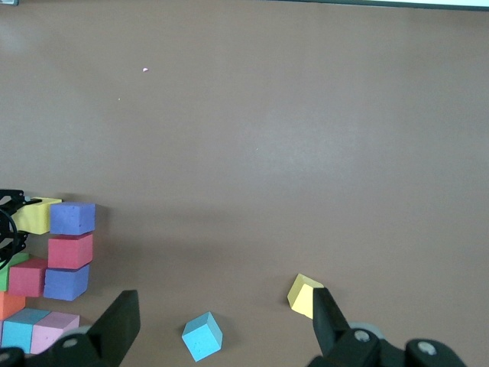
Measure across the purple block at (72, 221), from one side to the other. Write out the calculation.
Real span ≈ 6.6 cm
Edges: (72, 202), (72, 235)
Span in pixels = 235 - 202 = 33 px
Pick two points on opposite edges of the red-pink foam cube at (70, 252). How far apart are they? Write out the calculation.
Real span ≈ 6.6 cm
Edges: (70, 235), (70, 268)
Span in pixels = 268 - 235 = 33 px
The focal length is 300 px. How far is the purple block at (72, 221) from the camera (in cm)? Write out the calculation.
Depth = focal length * real span / span in pixels = 300 * 6.6 / 33 = 60.0 cm
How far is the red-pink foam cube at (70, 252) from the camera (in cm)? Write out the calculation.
Depth = focal length * real span / span in pixels = 300 * 6.6 / 33 = 60.0 cm
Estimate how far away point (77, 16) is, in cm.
62.7
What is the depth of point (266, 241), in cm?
64.5
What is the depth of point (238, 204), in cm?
64.3
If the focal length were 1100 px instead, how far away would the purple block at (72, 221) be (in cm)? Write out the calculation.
Depth = focal length * real span / span in pixels = 1100 * 6.6 / 33 = 220.0 cm
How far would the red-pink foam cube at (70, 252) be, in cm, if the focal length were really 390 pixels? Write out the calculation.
Depth = focal length * real span / span in pixels = 390 * 6.6 / 33 = 78.0 cm
